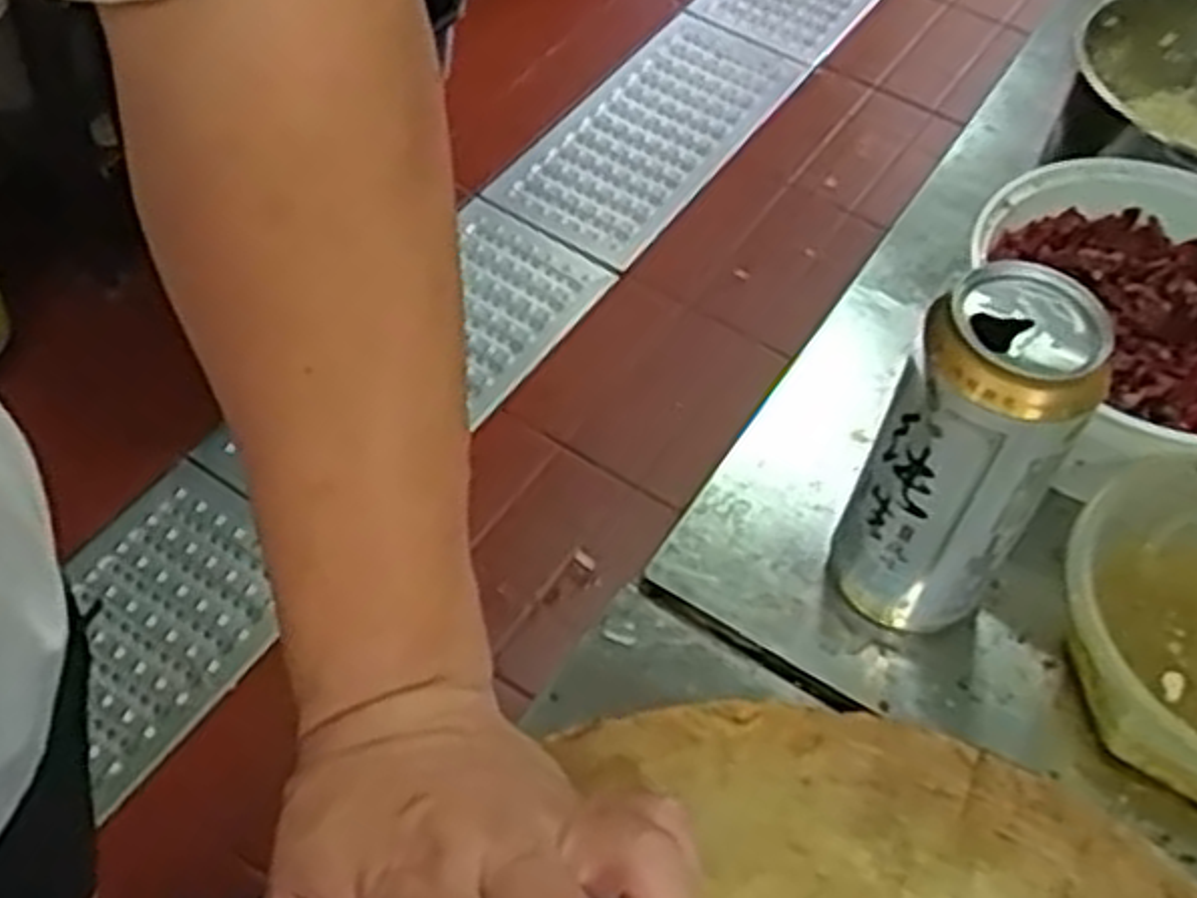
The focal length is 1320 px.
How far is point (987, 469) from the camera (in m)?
0.47
